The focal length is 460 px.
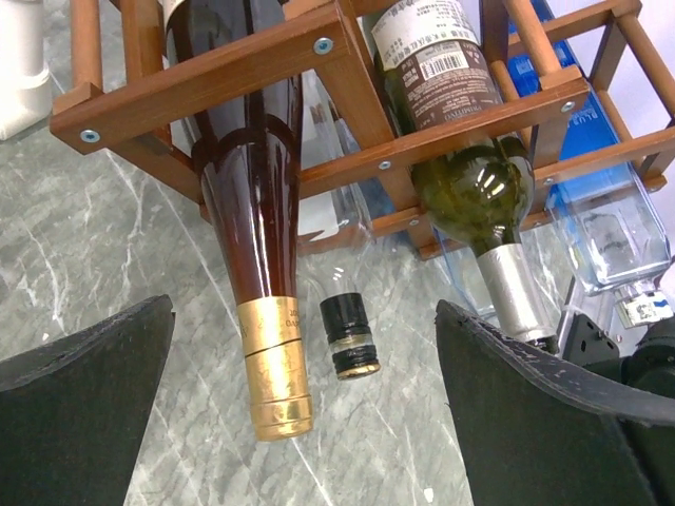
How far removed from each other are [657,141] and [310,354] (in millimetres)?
300

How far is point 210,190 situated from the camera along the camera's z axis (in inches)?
8.93

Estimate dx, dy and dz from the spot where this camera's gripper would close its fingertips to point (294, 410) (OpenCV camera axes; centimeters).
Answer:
(-0.8, 5.1, 5.1)

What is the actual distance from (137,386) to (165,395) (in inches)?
7.92

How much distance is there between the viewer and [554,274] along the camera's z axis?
0.568 m

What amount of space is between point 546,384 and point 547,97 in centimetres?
21.2

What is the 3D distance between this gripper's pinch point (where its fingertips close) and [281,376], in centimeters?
6.7

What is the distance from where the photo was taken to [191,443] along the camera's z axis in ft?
0.974

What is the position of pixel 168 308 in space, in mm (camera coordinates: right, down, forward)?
(-55, 18, 146)

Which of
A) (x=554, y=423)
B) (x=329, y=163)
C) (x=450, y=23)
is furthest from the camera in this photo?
(x=450, y=23)

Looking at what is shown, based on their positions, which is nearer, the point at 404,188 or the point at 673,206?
the point at 404,188

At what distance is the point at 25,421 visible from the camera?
0.074 m

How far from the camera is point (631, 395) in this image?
78mm

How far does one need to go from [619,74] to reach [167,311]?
0.599 meters

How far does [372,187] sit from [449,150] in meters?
0.102

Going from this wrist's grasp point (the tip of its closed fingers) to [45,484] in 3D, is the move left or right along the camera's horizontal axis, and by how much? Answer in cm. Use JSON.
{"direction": "left", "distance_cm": 4.2}

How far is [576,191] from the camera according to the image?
0.383 meters

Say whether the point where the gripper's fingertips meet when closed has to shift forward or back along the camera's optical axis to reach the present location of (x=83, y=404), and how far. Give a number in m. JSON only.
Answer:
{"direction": "back", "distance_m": 0.057}

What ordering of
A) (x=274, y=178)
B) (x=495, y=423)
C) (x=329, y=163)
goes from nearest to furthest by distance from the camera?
(x=495, y=423)
(x=274, y=178)
(x=329, y=163)

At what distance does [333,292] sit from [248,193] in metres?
0.108

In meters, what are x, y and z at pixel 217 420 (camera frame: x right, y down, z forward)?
(-0.083, 0.116, 0.311)

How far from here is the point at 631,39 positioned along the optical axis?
0.361 m

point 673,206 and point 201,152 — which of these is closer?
point 201,152

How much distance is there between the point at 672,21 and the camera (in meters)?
0.491

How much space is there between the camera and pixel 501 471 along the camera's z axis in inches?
3.75

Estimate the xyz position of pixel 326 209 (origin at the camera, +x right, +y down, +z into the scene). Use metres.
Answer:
(-0.008, -0.030, 0.312)
